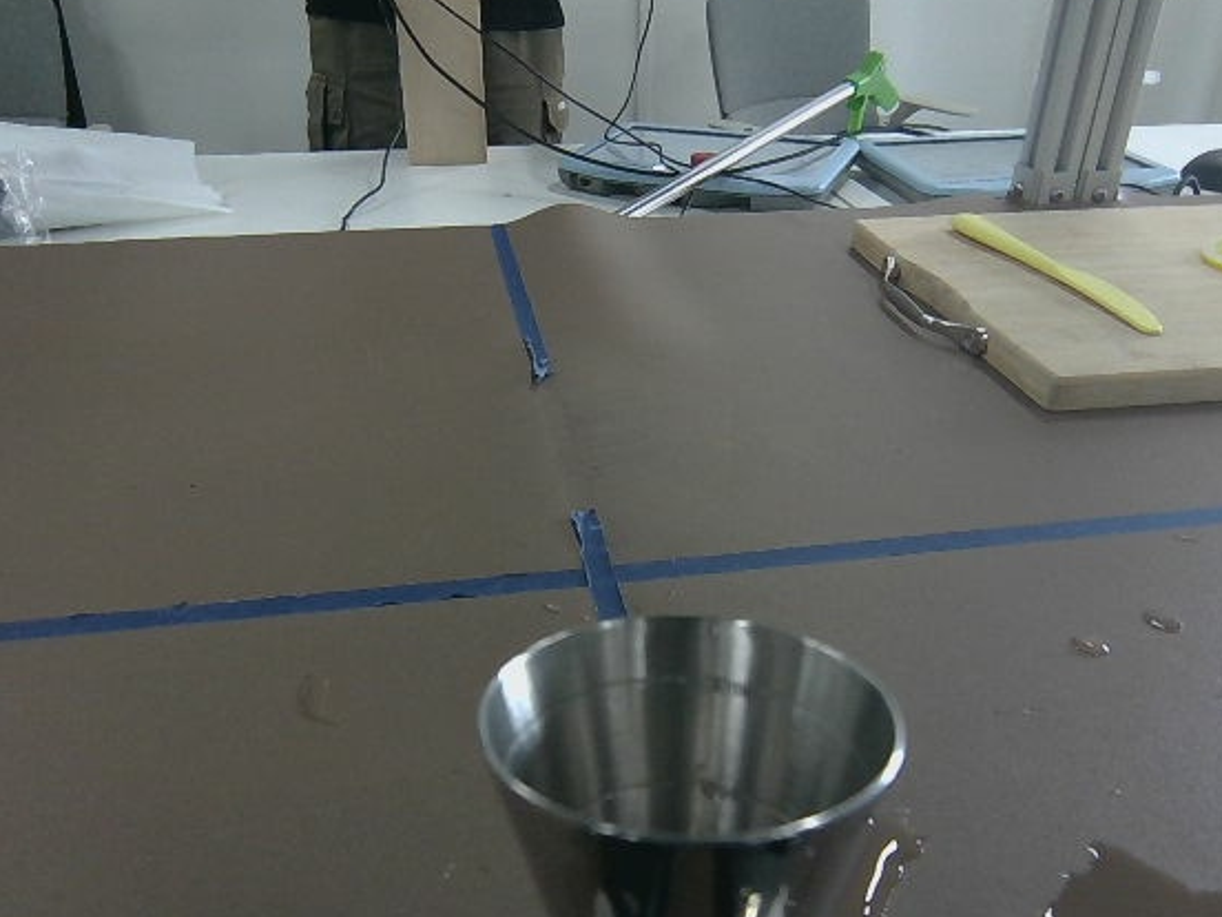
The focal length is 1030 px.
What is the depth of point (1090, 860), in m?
0.248
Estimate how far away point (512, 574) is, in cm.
34.8
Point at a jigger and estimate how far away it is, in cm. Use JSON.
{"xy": [694, 765], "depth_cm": 19.4}
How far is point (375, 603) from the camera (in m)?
0.333
